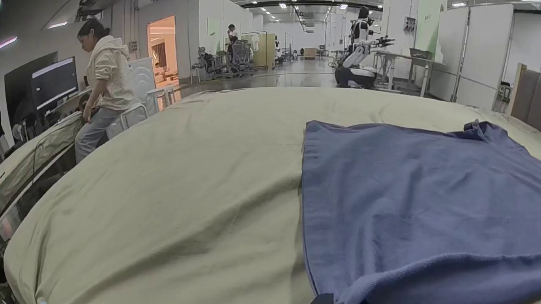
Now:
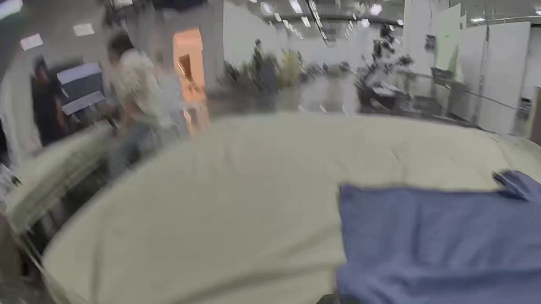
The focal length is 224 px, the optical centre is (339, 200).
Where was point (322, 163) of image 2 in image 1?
[290, 125]
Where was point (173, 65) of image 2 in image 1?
[148, 54]
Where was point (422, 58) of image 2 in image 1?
[401, 40]
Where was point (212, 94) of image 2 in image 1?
[186, 79]
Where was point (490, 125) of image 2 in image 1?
[470, 103]
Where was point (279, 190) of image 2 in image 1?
[237, 151]
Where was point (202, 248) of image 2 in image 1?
[142, 215]
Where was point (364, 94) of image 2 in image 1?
[341, 76]
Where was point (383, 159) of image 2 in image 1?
[358, 121]
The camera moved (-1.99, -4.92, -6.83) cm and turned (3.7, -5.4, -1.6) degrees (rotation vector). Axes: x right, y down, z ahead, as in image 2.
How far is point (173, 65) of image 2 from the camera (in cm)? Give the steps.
Same point in image 1: (148, 54)
Lens distortion: too large to triangulate
Depth by eye ≈ 524.2 cm
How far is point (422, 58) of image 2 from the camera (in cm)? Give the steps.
Same point in image 1: (401, 40)
Lens distortion: too large to triangulate
Depth by eye ≈ 499.1 cm
